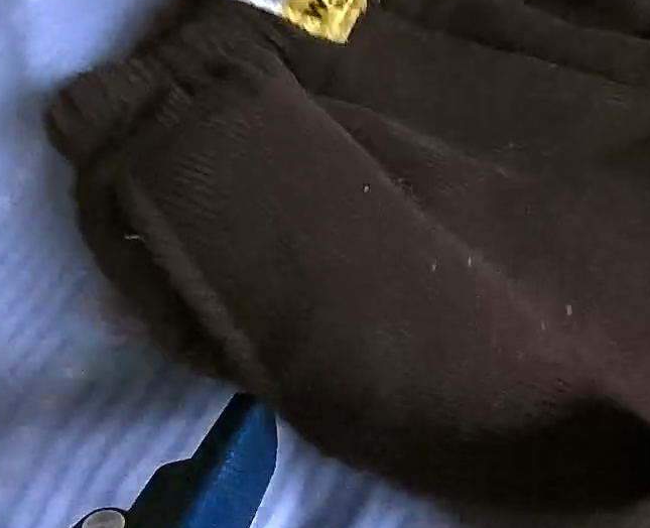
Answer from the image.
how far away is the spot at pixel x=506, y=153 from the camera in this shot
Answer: Approximately 6.0 inches.
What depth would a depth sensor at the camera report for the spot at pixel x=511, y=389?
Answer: Close to 4.3 inches.
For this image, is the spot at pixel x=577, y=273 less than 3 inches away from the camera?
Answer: No.
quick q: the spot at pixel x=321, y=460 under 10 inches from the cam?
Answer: Yes.
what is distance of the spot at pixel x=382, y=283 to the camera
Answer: That's 4.5 inches.
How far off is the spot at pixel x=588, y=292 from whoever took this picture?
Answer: Close to 5.4 inches.
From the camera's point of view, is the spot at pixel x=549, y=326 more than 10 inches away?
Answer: No.
